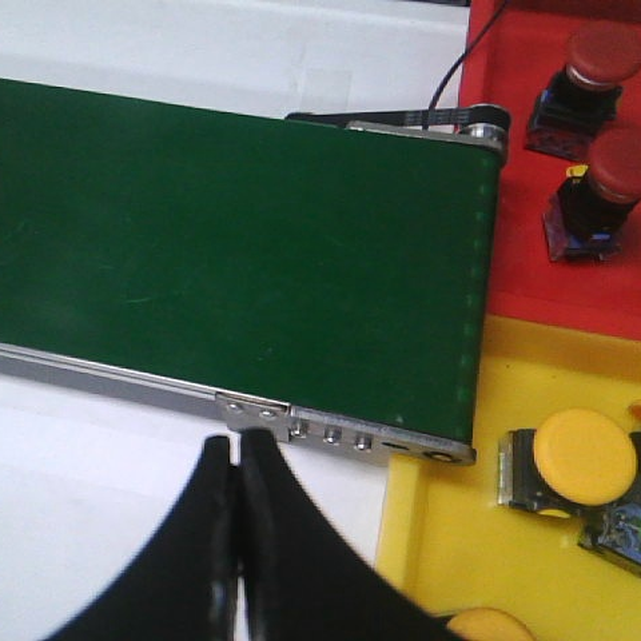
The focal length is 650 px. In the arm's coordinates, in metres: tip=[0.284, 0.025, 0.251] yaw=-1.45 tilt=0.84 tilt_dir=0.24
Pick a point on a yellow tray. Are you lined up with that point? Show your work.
Yellow tray: at (532, 387)
Going straight down, the gripper lands at: (302, 569)
Gap right in the image ≈ 0.123 m
Gap up in the image ≈ 0.090 m
Image right, in the arm's axes = (cos(yaw), sin(yaw)) = (cos(-1.45), sin(-1.45)) = (0.121, -0.993)
Image up, in the arm's axes = (-sin(yaw), cos(yaw)) = (0.993, 0.121)
Move = gap right · image right + gap up · image up = 0.123 · (0.121, -0.993) + 0.090 · (0.993, 0.121) = (0.104, -0.111) m
New position = tip + move = (0.284, 0.025) + (0.104, -0.111) = (0.388, -0.086) m
Distance to move = √(0.104² + (-0.111)²) = 0.152 m
Lined up (within 0.02 m)? 0.152 ≥ 0.02, so no
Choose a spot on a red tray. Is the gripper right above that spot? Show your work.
Red tray: at (518, 200)
Going straight down, the gripper lands at: (302, 569)
Gap right in the image ≈ 0.138 m
Gap up in the image ≈ 0.202 m
Image right, in the arm's axes = (cos(yaw), sin(yaw)) = (cos(-1.45), sin(-1.45)) = (0.121, -0.993)
Image up, in the arm's axes = (-sin(yaw), cos(yaw)) = (0.993, 0.121)
Move = gap right · image right + gap up · image up = 0.138 · (0.121, -0.993) + 0.202 · (0.993, 0.121) = (0.217, -0.113) m
New position = tip + move = (0.284, 0.025) + (0.217, -0.113) = (0.501, -0.088) m
Distance to move = √(0.217² + (-0.113)²) = 0.245 m
Lined up (within 0.02 m)? 0.245 ≥ 0.02, so no
